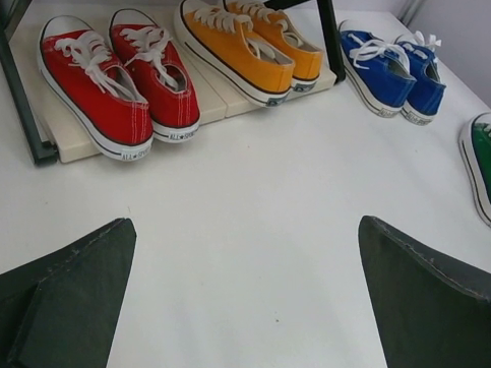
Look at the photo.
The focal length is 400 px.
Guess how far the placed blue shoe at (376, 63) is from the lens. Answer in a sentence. From the viewpoint of this photo, the placed blue shoe at (376, 63) is 68.9 centimetres away.
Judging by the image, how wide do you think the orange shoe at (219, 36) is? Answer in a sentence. The orange shoe at (219, 36) measures 8.0 centimetres across.
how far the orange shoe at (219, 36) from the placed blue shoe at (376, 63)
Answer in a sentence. The distance separating the orange shoe at (219, 36) and the placed blue shoe at (376, 63) is roughly 28.9 centimetres.
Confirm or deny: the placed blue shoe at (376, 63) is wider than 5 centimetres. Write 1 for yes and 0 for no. 1
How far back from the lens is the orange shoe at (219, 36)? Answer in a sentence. Along the camera's viewing axis, the orange shoe at (219, 36) is 58.1 centimetres out.
